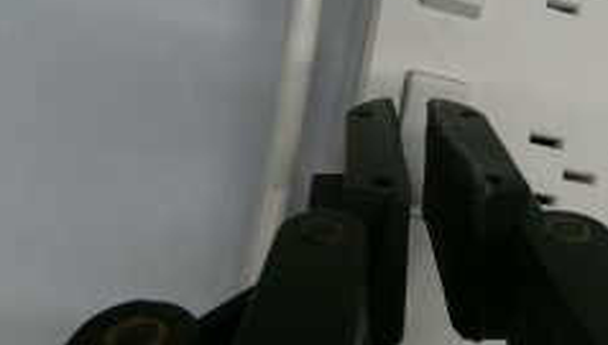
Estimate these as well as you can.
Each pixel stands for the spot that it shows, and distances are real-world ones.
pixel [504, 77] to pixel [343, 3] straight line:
45 millimeters.
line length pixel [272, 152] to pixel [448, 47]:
44 millimeters.
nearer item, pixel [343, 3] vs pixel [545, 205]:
Pixel [545, 205].
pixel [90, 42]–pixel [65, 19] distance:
7 millimeters.
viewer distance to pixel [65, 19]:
129 millimeters.
